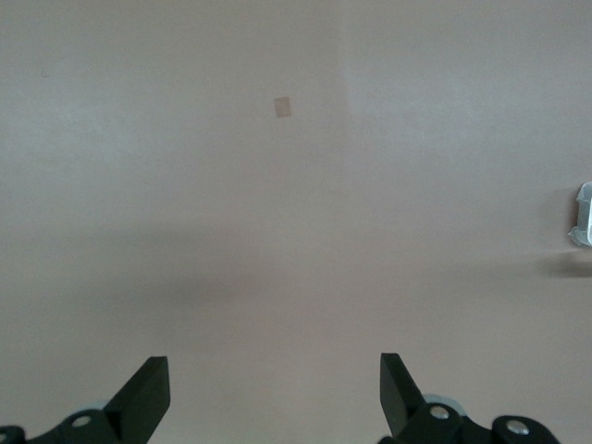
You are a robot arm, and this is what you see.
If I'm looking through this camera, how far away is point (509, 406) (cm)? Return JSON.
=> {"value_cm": 63.6}
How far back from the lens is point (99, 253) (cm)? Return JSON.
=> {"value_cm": 59.0}
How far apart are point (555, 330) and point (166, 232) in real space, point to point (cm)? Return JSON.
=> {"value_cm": 67.9}
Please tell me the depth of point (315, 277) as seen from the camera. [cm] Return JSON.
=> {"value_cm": 59.6}
